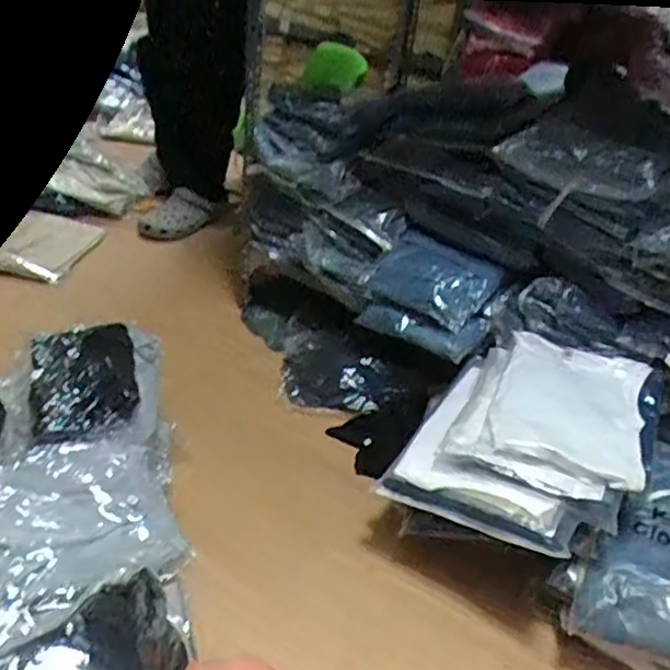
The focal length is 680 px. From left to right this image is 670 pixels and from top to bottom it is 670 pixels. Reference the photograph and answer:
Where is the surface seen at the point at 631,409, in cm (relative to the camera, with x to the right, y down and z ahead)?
(43.6, 11.1, 100.6)

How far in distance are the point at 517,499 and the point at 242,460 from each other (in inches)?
18.64

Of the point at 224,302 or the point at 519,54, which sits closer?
the point at 224,302

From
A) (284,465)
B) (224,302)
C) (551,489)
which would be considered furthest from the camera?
(224,302)

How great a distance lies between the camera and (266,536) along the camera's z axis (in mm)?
1019

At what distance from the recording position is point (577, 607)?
34.19 inches

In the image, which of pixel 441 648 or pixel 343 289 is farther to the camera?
pixel 343 289

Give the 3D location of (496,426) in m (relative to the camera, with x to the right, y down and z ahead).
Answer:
(0.223, 0.126, 0.943)

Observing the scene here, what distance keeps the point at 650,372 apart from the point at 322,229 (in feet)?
2.026

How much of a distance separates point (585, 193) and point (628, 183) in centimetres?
7.4

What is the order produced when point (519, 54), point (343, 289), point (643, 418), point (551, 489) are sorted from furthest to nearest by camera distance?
1. point (519, 54)
2. point (343, 289)
3. point (643, 418)
4. point (551, 489)

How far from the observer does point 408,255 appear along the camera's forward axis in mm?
1186

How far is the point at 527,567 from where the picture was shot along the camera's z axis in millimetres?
924

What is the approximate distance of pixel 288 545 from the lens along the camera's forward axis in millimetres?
1005

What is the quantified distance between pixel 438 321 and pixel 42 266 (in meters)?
0.910

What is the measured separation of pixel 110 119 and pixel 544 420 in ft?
5.996

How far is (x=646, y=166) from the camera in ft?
2.857

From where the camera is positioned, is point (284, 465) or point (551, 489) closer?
point (551, 489)

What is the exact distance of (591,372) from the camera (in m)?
1.039

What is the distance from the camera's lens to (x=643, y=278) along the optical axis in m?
1.008

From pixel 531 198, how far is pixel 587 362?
10.56 inches

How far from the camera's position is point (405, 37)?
1664mm

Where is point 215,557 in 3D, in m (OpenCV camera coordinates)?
(-0.169, 0.314, 0.961)
